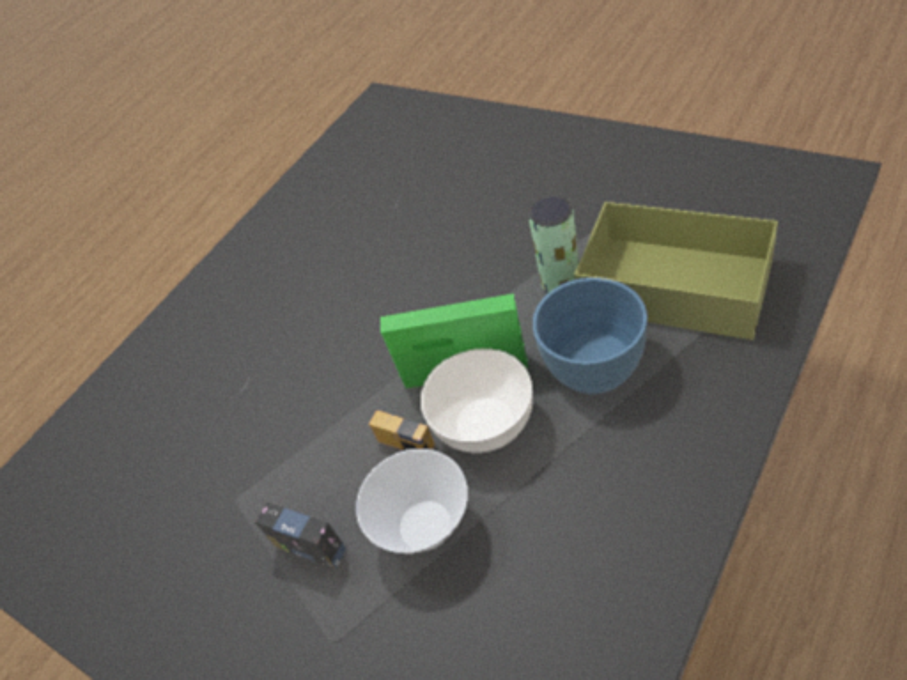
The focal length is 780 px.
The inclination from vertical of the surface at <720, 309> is 0°.
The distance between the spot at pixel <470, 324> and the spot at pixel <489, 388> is 91mm.
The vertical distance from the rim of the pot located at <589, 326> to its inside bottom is 80mm.
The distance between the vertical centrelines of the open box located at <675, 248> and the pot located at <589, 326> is 159mm.
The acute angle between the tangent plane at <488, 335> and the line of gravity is 0°.
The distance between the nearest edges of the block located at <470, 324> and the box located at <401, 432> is 61mm.
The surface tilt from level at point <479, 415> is 0°.
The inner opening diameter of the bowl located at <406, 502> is 116mm.
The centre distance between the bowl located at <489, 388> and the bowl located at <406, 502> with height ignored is 142mm.
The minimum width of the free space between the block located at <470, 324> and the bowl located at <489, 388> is 10mm.
